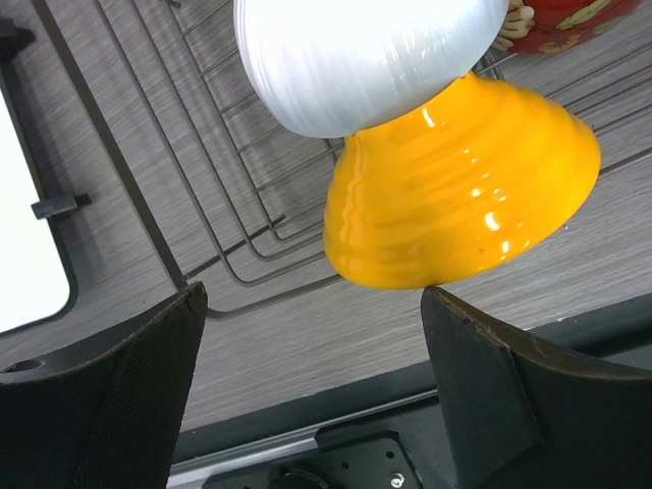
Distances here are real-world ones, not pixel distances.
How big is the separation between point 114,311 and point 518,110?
36.1cm

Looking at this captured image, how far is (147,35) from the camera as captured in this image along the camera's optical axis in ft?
0.98

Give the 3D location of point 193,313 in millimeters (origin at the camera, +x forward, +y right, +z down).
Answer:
(135, -45, 22)

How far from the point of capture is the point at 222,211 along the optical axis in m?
0.32

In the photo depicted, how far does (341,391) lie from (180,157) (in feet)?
0.75

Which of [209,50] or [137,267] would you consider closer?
[209,50]

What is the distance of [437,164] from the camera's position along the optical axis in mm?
142

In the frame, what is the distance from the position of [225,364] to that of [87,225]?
0.17 meters

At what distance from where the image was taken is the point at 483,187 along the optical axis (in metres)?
0.14

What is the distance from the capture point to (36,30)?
327mm

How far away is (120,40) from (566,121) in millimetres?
320

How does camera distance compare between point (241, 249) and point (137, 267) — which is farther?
point (137, 267)

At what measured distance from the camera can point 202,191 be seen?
316 mm

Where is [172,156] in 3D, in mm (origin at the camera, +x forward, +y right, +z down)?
(281, -109, -64)

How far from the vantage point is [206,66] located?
29.5 centimetres

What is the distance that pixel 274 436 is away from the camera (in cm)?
35.4

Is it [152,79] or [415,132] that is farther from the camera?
[152,79]
